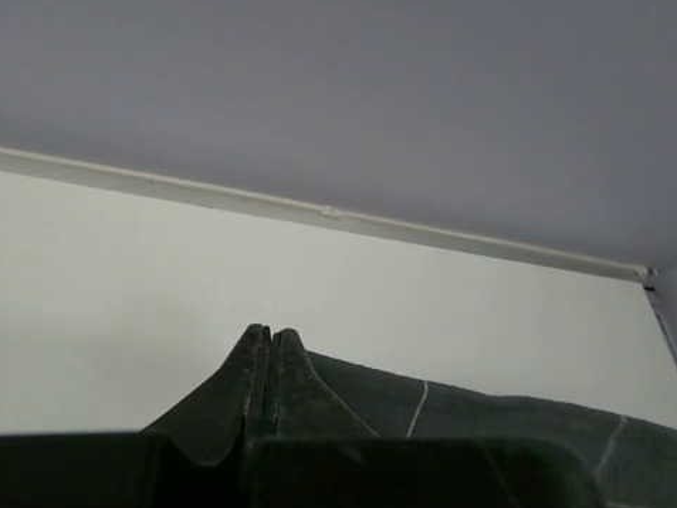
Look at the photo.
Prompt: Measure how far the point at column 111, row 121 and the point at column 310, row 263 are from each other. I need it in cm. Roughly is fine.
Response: Around 25 cm.

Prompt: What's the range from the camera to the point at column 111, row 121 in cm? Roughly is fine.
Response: Roughly 52 cm.

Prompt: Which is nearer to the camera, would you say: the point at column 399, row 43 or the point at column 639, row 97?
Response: The point at column 399, row 43, it seems.

